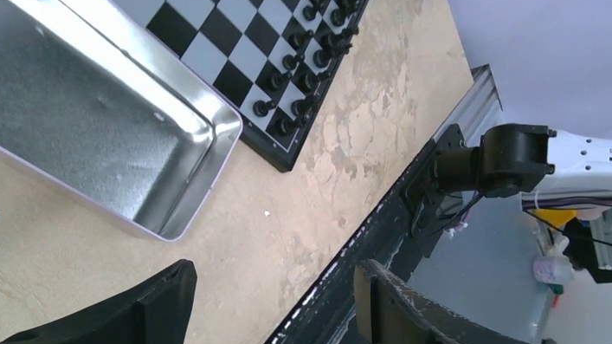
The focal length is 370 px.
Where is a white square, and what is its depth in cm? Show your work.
Position in the image: (202, 58)
Edge pixels: (190, 46), (219, 71)
Apparent span = √((219 − 190)² + (71 − 46)²) = 38 px
Real span ≈ 3.0 cm
Depth = focal length × real span / apparent span = 370 × 3.0 / 38 = 29.2 cm
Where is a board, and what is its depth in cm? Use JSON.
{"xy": [228, 32], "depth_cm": 32.6}
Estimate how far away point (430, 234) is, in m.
0.55
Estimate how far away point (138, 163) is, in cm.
28.6
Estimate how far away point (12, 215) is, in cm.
23.6
